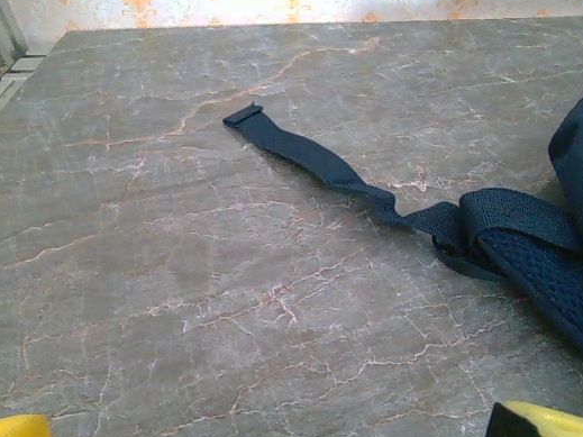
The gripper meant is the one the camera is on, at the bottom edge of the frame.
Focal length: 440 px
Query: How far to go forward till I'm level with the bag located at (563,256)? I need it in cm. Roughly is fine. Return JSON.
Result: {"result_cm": 9}
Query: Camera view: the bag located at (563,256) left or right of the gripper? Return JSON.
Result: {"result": "right"}
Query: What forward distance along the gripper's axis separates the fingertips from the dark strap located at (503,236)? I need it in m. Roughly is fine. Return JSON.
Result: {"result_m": 0.10}
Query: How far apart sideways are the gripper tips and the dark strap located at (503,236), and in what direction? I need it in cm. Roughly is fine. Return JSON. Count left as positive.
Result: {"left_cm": -10}
